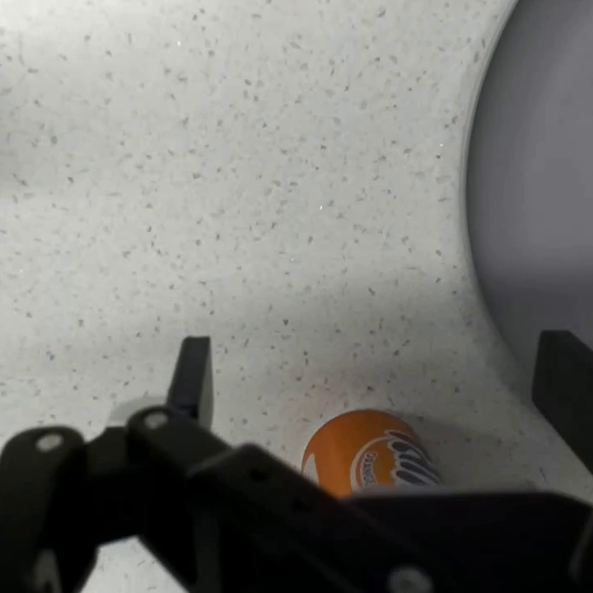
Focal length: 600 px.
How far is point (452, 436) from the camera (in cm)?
27.4
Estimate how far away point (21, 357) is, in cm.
26.1
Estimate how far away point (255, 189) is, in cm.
24.7
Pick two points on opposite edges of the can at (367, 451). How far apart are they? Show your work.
Actual span ≈ 5.2 cm
Opposite edges: (302, 459), (421, 445)
Span in pixels = √((421 − 302)² + (459 − 445)²) = 120 px
